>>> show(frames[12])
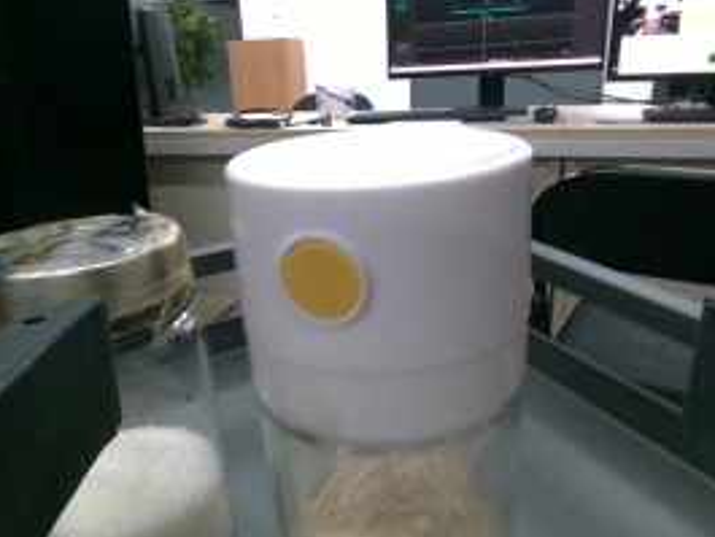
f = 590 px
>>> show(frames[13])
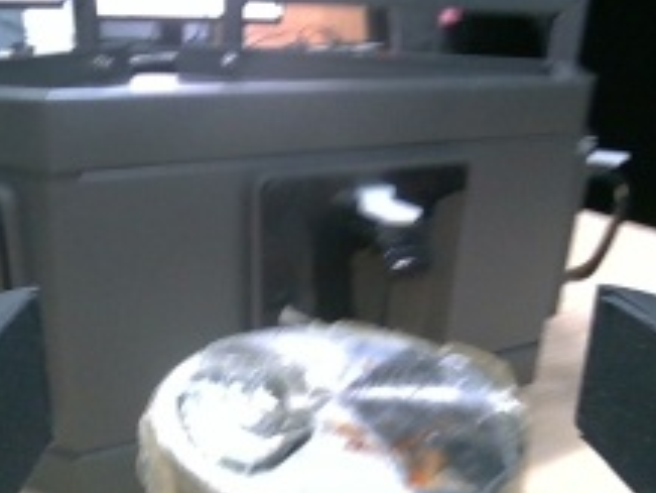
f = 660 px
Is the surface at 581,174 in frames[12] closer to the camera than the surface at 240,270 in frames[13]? Nope
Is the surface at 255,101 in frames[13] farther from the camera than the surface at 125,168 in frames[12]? Nope
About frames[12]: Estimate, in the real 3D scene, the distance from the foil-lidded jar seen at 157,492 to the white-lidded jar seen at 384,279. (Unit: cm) 11.0
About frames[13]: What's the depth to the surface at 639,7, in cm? 143.5
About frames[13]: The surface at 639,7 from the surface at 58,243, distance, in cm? 150.8
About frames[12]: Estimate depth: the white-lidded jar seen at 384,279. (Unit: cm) 10.0
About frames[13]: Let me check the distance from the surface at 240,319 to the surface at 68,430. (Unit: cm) 7.2
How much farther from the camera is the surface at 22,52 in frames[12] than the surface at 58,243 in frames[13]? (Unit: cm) 105.5
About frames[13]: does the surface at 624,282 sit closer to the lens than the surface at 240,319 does Nope
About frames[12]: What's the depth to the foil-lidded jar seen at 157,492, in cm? 16.6
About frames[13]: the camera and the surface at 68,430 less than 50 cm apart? Yep
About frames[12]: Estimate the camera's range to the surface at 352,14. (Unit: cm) 403.5
